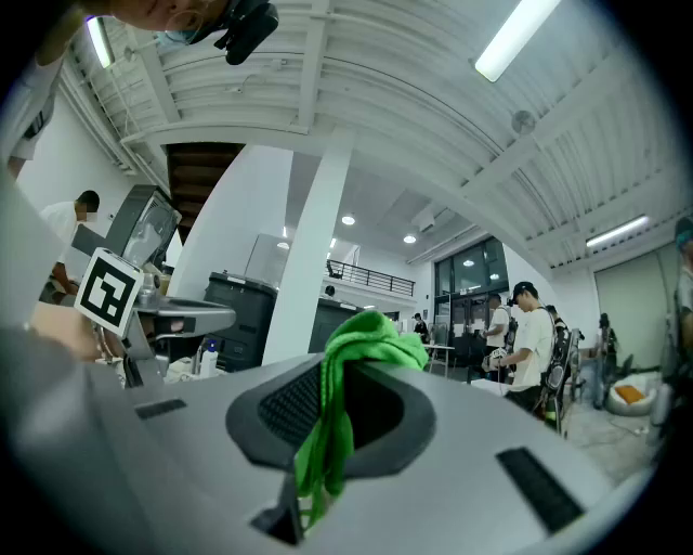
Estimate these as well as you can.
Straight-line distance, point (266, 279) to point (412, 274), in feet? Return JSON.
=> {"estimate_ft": 22.3}
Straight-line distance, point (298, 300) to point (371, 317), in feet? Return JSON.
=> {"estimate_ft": 2.5}
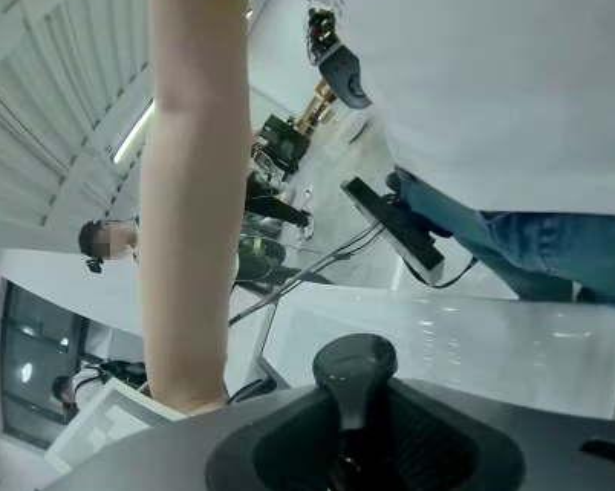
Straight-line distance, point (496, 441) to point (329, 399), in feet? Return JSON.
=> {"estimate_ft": 0.2}
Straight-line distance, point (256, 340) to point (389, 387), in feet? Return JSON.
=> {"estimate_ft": 2.5}
